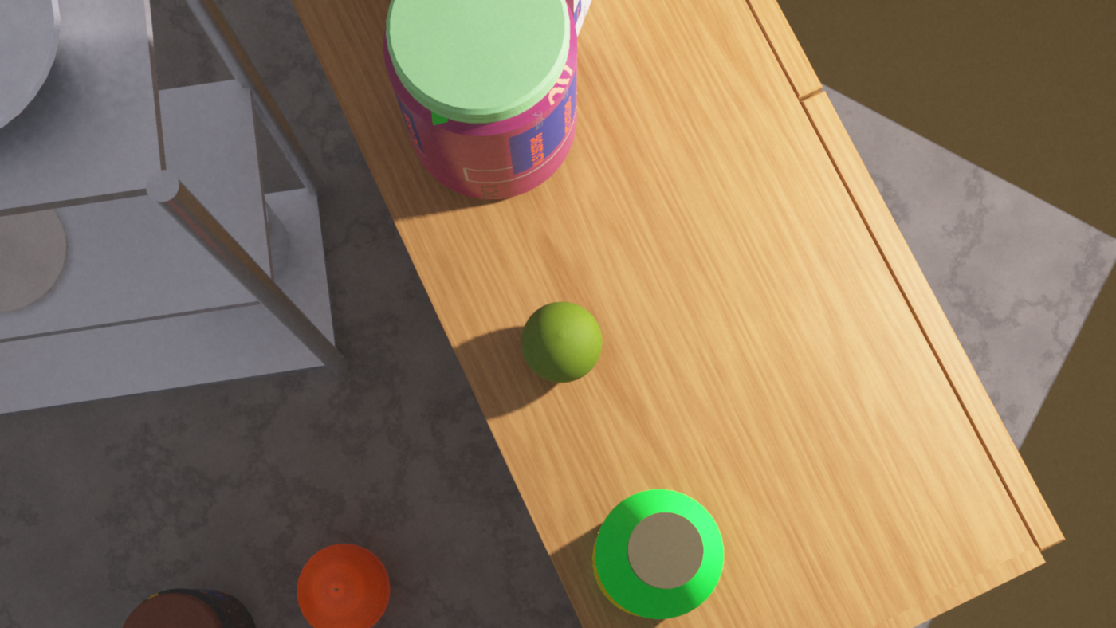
Please report the distance between the lens and the jar at (485, 89).
62.0 cm

From where this photo was taken, how far away is the ball at (561, 342)?
68.8 cm

What is the distance between the ball at (561, 342) and the spot at pixel (161, 78), measured point to point?
78.8 cm

in the picture how much farther away the spot at pixel (132, 524) is than the spot at pixel (825, 338)
53.6 cm

Between the bottle at (658, 555) and the spot at pixel (221, 480), what's closest to the camera?
The bottle at (658, 555)

At what distance from the camera does the spot at pixel (359, 551) appear?
120.6 cm

Tell me how far into the scene the spot at pixel (161, 78) sits, measured from the camera.
134.4 cm

Depth-wise, how much farther is the spot at pixel (956, 200) than the spot at pixel (46, 244)?
30.2 cm

